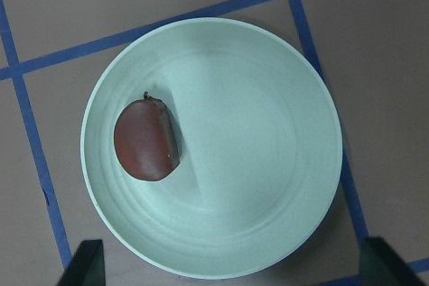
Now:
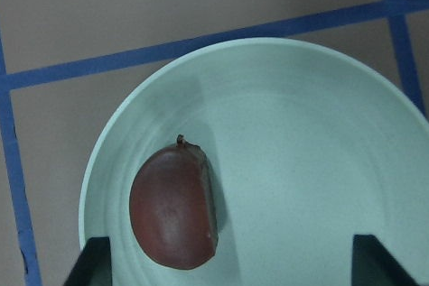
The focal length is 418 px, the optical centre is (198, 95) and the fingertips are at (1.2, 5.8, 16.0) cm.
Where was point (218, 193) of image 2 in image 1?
[177, 131]
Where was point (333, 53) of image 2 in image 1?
[245, 25]
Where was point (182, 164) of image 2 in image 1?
[147, 110]
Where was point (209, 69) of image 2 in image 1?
[162, 44]
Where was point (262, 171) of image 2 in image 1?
[207, 114]
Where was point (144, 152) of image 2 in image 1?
[123, 107]
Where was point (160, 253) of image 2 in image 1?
[137, 171]
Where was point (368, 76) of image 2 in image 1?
[272, 39]
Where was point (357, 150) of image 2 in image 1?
[272, 92]
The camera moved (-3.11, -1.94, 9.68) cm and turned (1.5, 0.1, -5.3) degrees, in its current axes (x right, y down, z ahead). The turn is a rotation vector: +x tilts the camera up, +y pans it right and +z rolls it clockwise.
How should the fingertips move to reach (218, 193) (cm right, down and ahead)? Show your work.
Match in image 1: (177, 131)
Lens distortion: small
Corrected for the turn = (177, 131) rotated by (-1.5, -0.1, 5.3) degrees = (172, 140)
Parallax in y = 140 − 193 = -53 px
Pixels from centre = 140 − 95 = 45 px
Depth = (focal length × move down − pixels from centre × move ahead) ÷ parallax = (418 × (-1.94) − 45 × 9.68) ÷ (-53) = (-810.92 − 435.6) ÷ (-53) = -1246.52 ÷ (-53) = 23.5 cm
Right of the camera = (x − centre x) × depth ÷ focal length = (218 − 198) × 23.5 ÷ 418 = 1.1 cm
Down from the camera = (y − centre y) × depth ÷ focal length = (193 − 95) × 23.5 ÷ 418 = 5.5 cm
Offset = (right, down, depth) − fingertips = (1.1, 5.5, 23.5) − (1.2, 5.8, 16.0) = (-0.1, -0.3, 7.5) cm
Between the fingers? no
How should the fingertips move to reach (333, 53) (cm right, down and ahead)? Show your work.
Match in image 1: (245, 25)
Lens distortion: small
Corrected for the turn = (245, 25) rotated by (-1.5, -0.1, 5.3) degrees = (250, 41)
Parallax in x = 250 − 333 = -83 px
Pixels from centre = 250 − 198 = 52 px
Depth = (focal length × move right − pixels from centre × move ahead) ÷ parallax = (418 × (-3.11) − 52 × 9.68) ÷ (-83) = (-1299.98 − 503.36) ÷ (-83) = -1803.34 ÷ (-83) = 21.7 cm
Right of the camera = (x − centre x) × depth ÷ focal length = (333 − 198) × 21.7 ÷ 418 = 7.0 cm
Down from the camera = (y − centre y) × depth ÷ focal length = (53 − 95) × 21.7 ÷ 418 = -2.2 cm
Offset = (right, down, depth) − fingertips = (7.0, -2.2, 21.7) − (1.2, 5.8, 16.0) = (5.8, -8.0, 5.7) cm
Between the fingers? no
